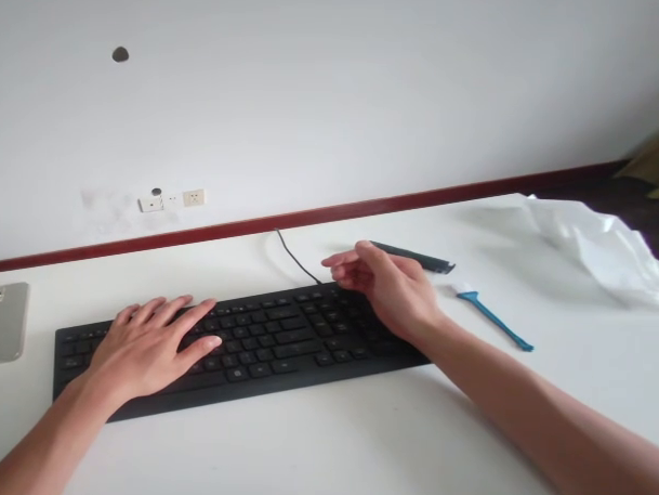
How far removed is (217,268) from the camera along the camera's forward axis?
463 mm

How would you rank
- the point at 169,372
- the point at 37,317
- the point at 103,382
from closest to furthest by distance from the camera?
1. the point at 103,382
2. the point at 169,372
3. the point at 37,317

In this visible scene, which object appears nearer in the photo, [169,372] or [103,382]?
[103,382]

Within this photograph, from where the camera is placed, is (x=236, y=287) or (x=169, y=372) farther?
(x=236, y=287)

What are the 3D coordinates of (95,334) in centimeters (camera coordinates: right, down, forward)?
(-25.6, 13.2, 31.7)

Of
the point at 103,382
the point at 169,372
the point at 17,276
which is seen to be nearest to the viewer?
the point at 103,382

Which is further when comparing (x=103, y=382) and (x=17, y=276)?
(x=17, y=276)

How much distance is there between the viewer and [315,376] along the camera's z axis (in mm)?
354

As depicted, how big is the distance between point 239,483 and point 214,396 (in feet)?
0.31

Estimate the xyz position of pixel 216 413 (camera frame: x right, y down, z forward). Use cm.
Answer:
(-9.5, 20.6, 28.9)

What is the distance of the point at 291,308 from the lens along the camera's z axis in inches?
16.40

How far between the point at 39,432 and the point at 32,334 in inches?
7.02

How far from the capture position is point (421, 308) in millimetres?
370

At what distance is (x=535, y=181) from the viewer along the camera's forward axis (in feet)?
5.77

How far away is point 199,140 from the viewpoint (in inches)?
48.88

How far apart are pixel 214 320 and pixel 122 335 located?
0.361 ft

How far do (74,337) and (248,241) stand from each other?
311mm

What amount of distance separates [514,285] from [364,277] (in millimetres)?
203

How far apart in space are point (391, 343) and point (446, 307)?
4.32 inches

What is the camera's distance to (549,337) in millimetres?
504

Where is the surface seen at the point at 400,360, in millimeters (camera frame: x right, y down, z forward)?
(69, 154, 398)

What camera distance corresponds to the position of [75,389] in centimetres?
22.7

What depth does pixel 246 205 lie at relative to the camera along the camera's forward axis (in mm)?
1381
